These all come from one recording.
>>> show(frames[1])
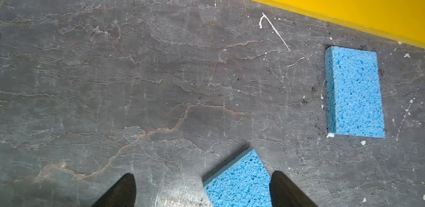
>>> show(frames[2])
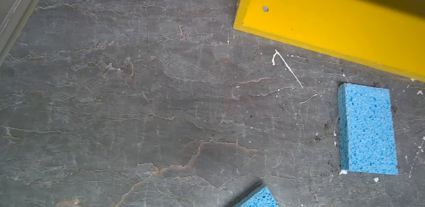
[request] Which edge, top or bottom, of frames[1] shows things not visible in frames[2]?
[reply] bottom
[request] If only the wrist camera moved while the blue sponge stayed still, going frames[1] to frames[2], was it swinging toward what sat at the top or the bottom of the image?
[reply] the top
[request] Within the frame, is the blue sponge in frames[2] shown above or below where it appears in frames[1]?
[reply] below
